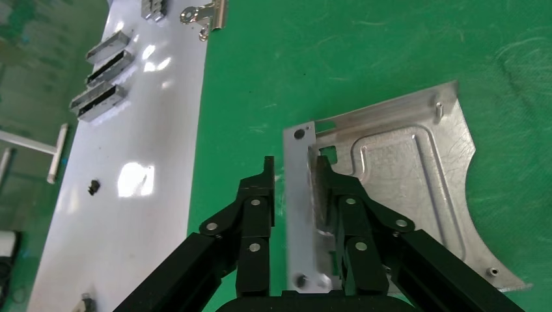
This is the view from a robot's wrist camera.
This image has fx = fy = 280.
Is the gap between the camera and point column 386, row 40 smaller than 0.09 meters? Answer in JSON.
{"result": false}
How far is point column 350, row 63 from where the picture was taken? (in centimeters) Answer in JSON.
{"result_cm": 21.2}
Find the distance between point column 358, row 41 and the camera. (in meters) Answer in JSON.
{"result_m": 0.214}
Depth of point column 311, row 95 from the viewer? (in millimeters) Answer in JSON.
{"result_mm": 218}
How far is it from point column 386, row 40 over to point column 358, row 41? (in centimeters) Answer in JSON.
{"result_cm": 2.1}
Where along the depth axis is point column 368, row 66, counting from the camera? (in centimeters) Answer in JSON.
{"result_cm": 20.4}
